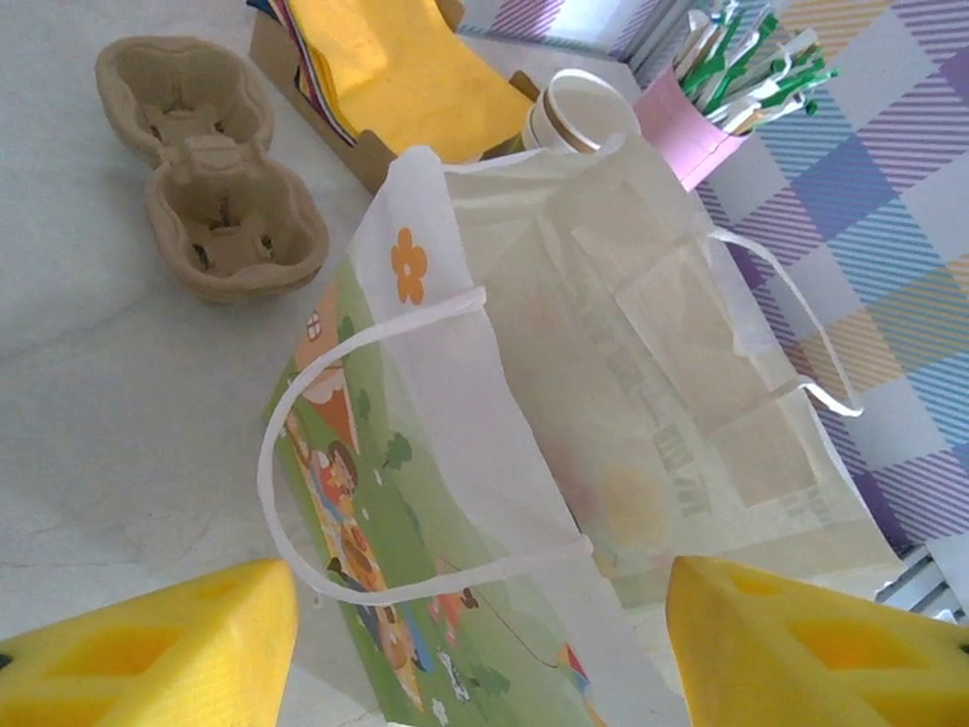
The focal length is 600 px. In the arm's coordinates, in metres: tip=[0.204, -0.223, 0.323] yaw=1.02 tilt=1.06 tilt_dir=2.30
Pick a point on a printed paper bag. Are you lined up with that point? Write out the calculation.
Printed paper bag: pixel (486, 620)
Spot straight below the gripper: (225, 678)
Offset right in the image ≈ 0.064 m
Offset up in the image ≈ 0.012 m
Image right, in the arm's axes = (cos(yaw), sin(yaw)) = (cos(1.02), sin(1.02)) = (0.523, 0.852)
Image up, in the arm's axes = (-sin(yaw), cos(yaw)) = (-0.852, 0.523)
Move = offset right * image right + offset up * image up = 0.064 * (0.523, 0.852) + 0.012 * (-0.852, 0.523) = (0.023, 0.061) m
New position = tip + move = (0.204, -0.223) + (0.023, 0.061) = (0.227, -0.162) m
Length of the move = sqrt(0.023^2 + 0.061^2) = 0.065 m
Lined up (within 0.02 m)? 0.065 >= 0.02, so no
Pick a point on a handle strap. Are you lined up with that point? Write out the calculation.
Handle strap: pixel (509, 567)
Spot straight below the gripper: (225, 678)
Offset right in the image ≈ 0.045 m
Offset up in the image ≈ 0.021 m
Image right, in the arm's axes = (cos(yaw), sin(yaw)) = (cos(1.02), sin(1.02)) = (0.523, 0.852)
Image up, in the arm's axes = (-sin(yaw), cos(yaw)) = (-0.852, 0.523)
Move = offset right * image right + offset up * image up = 0.045 * (0.523, 0.852) + 0.021 * (-0.852, 0.523) = (0.006, 0.049) m
New position = tip + move = (0.204, -0.223) + (0.006, 0.049) = (0.210, -0.174) m
Length of the move = sqrt(0.006^2 + 0.049^2) = 0.049 m
Lined up (within 0.02 m)? 0.049 >= 0.02, so no
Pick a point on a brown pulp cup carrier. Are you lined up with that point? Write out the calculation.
Brown pulp cup carrier: pixel (239, 230)
Spot straight below the gripper: (225, 678)
Offset right in the image ≈ -0.049 m (measured parallel to the ground, though from here the point appears right of the landing spot)
Offset up in the image ≈ 0.287 m
Image right, in the arm's axes = (cos(yaw), sin(yaw)) = (cos(1.02), sin(1.02)) = (0.523, 0.852)
Image up, in the arm's axes = (-sin(yaw), cos(yaw)) = (-0.852, 0.523)
Move = offset right * image right + offset up * image up = -0.049 * (0.523, 0.852) + 0.287 * (-0.852, 0.523) = (-0.270, 0.108) m
New position = tip + move = (0.204, -0.223) + (-0.270, 0.108) = (-0.066, -0.115) m
Length of the move = sqrt((-0.270)^2 + 0.108^2) = 0.291 m
Lined up (within 0.02 m)? 0.291 >= 0.02, so no
